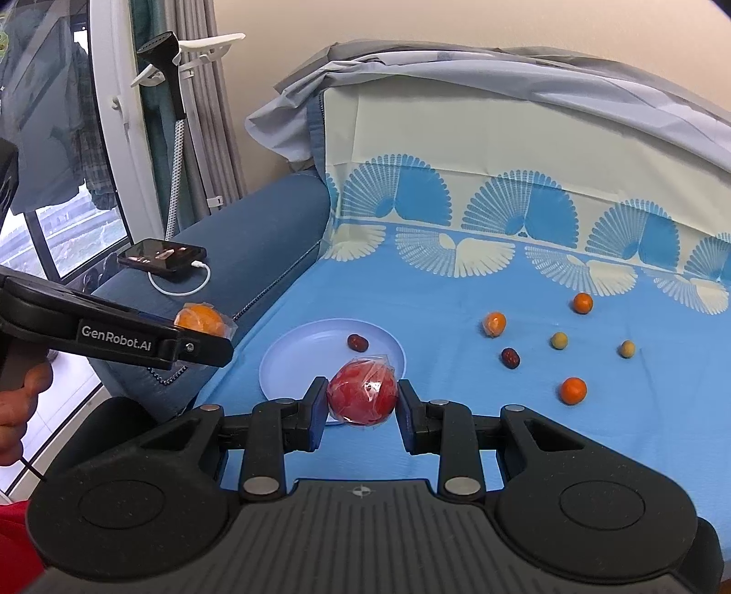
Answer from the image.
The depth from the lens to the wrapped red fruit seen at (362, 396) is 13cm.
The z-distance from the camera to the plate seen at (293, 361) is 49cm.
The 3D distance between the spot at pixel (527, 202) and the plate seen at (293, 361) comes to 60cm.
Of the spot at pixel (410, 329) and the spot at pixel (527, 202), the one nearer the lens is the spot at pixel (410, 329).
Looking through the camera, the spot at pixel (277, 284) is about 64cm away.
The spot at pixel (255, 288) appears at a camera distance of 58cm.
